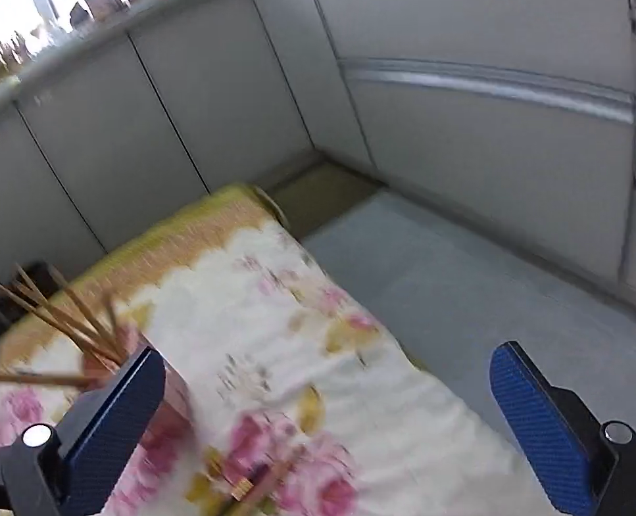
[INFO] camera range to the point at [20, 224]: 39.9 inches.
[INFO] the point at [42, 416] camera depth: 17.4 inches.
[INFO] the point at [511, 302] rearward offset from the point at [34, 437]: 25.2 inches.
[INFO] dist the point at [454, 326] to the point at [42, 416]: 27.7 inches.
[INFO] the point at [141, 319]/the point at [431, 407] farther from lens: The point at [141, 319].
[INFO] direct distance the point at [431, 407]–the point at [511, 302]: 19.4 inches.
